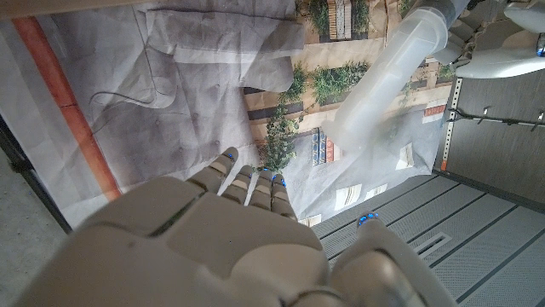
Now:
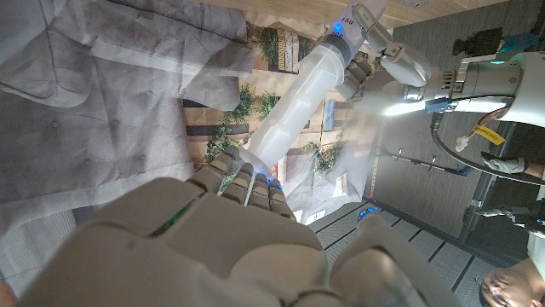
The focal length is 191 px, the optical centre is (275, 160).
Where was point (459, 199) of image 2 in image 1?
out of view
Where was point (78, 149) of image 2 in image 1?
[174, 140]
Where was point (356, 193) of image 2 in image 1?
[424, 164]
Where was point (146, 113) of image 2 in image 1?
[217, 104]
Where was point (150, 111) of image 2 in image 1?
[219, 102]
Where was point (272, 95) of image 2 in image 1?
[325, 68]
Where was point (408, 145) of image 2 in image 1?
[498, 102]
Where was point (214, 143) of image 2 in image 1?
[272, 124]
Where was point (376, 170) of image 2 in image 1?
[450, 138]
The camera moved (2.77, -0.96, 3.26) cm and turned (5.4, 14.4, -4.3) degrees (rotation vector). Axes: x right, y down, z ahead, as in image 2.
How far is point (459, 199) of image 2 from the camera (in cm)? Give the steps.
Match in image 1: out of view, so can't triangulate
Estimated depth ~ 165.5 cm
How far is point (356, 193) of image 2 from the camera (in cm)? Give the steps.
Match in image 1: (424, 164)
Lens distortion: small
With the camera's turn undone = (424, 164) rotated by (-5.4, -14.4, 4.3) degrees = (358, 188)
Disparity in y = 188 - 193 = -5 px, too small to triangulate
Estimated depth ~ 117.2 cm
